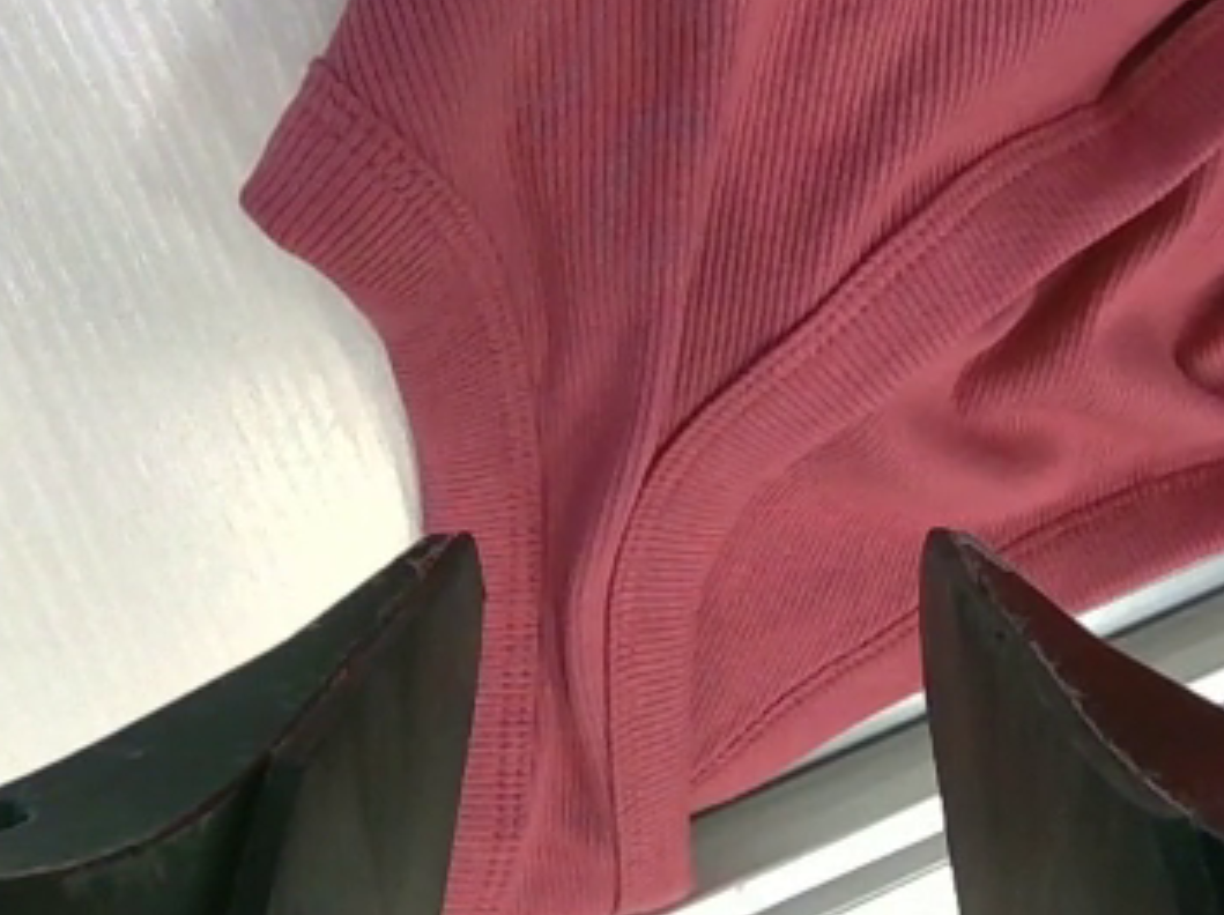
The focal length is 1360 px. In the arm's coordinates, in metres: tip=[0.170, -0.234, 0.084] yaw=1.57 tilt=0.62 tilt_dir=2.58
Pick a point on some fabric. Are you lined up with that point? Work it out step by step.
Fabric: pixel (1104, 67)
Going straight down, the gripper lands at: (560, 394)
Offset right in the image ≈ 0.086 m
Offset up in the image ≈ 0.043 m
Image right, in the arm's axes = (cos(yaw), sin(yaw)) = (cos(1.57), sin(1.57)) = (0.001, 1.000)
Image up, in the arm's axes = (-sin(yaw), cos(yaw)) = (-1.000, 0.001)
Move = offset right · image right + offset up · image up = 0.086 · (0.001, 1.000) + 0.043 · (-1.000, 0.001) = (-0.043, 0.086) m
New position = tip + move = (0.170, -0.234) + (-0.043, 0.086) = (0.127, -0.148) m
Length of the move = √((-0.043)² + 0.086²) = 0.096 m
Lined up (within 0.02 m)? 0.096 ≥ 0.02, so no
